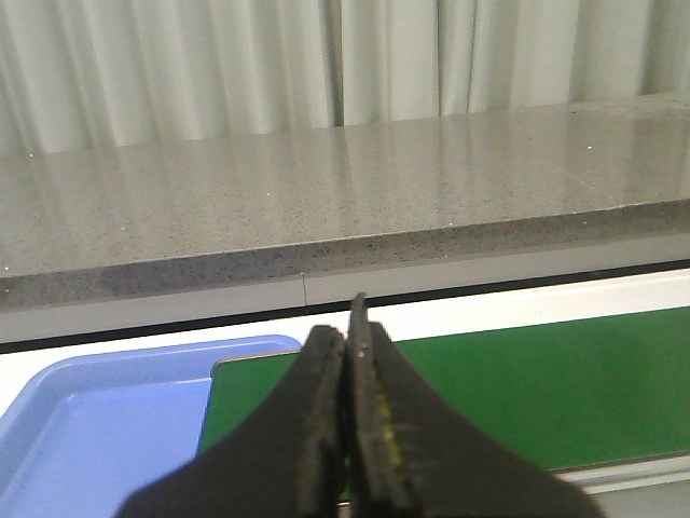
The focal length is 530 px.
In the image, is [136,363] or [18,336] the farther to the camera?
[18,336]

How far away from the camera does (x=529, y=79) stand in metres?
1.233

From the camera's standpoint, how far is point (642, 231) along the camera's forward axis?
633 mm

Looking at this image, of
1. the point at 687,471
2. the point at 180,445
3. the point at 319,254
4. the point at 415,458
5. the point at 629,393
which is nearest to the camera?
the point at 415,458

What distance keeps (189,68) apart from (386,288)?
29.23 inches

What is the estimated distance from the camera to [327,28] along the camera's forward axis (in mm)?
1128

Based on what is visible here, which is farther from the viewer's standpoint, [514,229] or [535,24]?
[535,24]

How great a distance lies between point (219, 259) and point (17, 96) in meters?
0.777

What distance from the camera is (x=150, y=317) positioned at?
0.622 metres

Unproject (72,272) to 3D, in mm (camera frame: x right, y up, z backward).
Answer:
(-299, -41, -582)

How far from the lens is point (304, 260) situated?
607 mm

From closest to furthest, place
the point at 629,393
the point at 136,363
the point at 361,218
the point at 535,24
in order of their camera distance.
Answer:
the point at 629,393 < the point at 136,363 < the point at 361,218 < the point at 535,24

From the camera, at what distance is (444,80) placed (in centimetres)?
120.4

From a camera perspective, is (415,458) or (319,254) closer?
(415,458)

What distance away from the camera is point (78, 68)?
1.085 metres

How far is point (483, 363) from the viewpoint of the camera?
1.372ft

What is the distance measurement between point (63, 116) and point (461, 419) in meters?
1.237

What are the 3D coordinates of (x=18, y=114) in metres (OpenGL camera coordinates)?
(-0.679, 0.249, -1.107)

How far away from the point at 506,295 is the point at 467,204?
0.404 ft

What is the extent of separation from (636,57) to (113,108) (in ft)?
3.809

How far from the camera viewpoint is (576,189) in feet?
2.257

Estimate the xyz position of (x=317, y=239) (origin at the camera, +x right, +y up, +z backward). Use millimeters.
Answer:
(-33, -5, -607)
